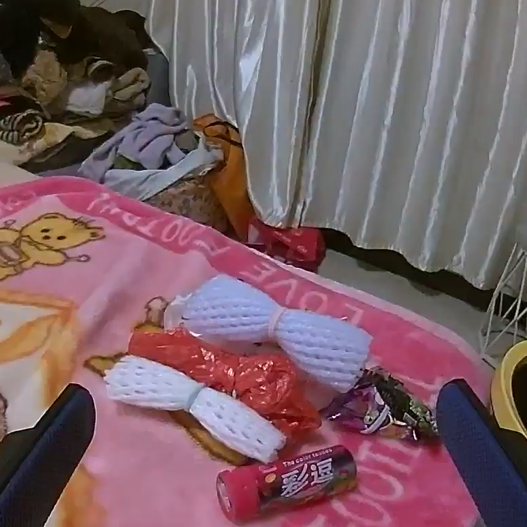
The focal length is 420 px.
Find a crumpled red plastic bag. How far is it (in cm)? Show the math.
Location: (240, 378)
Endpoints: (162, 331), (318, 412)
Size in pixels = sqrt((318 - 162)^2 + (412 - 331)^2) = 176 px
True size: about 13.4 cm
Distance = focal length * true size / size in pixels = 420 * 13.4 / 176 = 32.0 cm
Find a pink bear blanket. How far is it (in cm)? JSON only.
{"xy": [125, 525], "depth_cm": 22.5}
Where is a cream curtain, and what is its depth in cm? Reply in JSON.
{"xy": [395, 48], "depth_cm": 126.9}
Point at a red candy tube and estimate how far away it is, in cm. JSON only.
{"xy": [287, 483], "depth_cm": 24.4}
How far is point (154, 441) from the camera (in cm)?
28.5
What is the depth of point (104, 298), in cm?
41.8
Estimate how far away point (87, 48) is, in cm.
144.1
